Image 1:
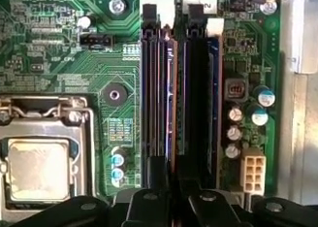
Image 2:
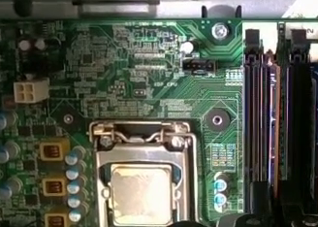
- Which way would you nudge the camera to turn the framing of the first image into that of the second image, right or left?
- left
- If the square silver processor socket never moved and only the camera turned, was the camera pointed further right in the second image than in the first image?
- no
